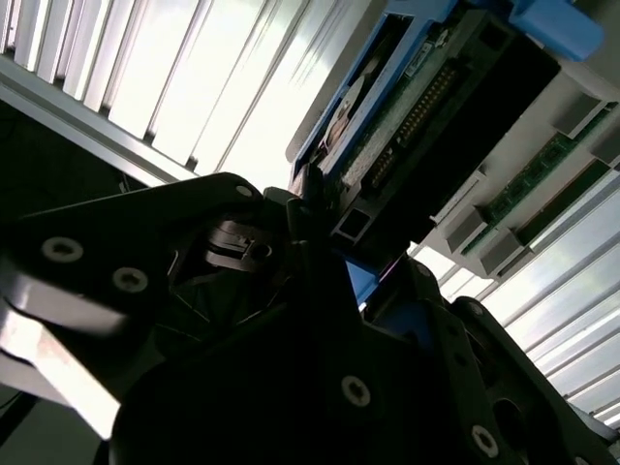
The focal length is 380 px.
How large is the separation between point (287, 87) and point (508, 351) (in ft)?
0.772

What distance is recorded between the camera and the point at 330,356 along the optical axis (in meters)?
0.069

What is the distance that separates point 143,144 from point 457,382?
309 millimetres

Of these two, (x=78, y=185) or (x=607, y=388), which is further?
(x=78, y=185)

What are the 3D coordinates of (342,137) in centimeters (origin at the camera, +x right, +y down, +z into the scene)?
(1.3, -3.7, 15.2)

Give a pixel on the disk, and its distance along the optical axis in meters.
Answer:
(416,107), 0.103 meters

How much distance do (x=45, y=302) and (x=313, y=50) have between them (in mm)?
252

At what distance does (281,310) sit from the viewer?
0.281ft

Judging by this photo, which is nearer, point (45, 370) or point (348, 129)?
point (45, 370)

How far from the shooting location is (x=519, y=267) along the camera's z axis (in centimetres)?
33.2

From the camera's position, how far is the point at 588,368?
37.4cm

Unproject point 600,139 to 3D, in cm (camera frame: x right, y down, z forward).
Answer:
(20.1, -6.2, 26.1)

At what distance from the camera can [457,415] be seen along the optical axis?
7.0 cm

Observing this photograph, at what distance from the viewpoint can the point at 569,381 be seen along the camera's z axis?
386 mm

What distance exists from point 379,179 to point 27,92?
0.331 meters

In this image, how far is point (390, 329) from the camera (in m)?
0.113

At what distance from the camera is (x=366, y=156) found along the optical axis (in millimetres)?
118
